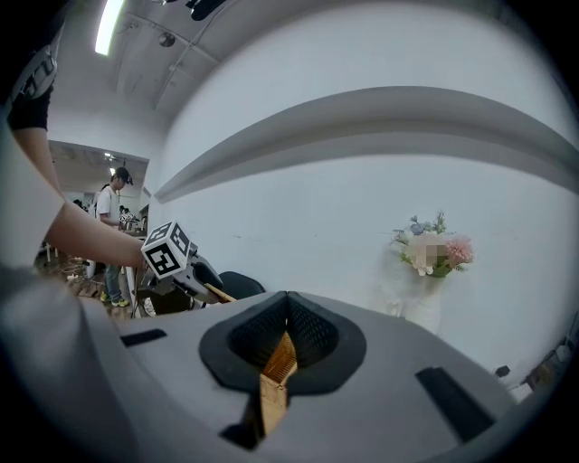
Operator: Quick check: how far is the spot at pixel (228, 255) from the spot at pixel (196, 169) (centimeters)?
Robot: About 76.0 cm
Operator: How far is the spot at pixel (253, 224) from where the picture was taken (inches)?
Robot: About 26.9 in
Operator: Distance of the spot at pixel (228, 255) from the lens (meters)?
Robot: About 0.784 m
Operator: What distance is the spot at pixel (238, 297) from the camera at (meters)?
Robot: About 0.625 m
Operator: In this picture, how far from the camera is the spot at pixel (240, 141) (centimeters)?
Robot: About 61.4 cm
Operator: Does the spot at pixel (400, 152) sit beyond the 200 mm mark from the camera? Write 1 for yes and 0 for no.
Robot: 1
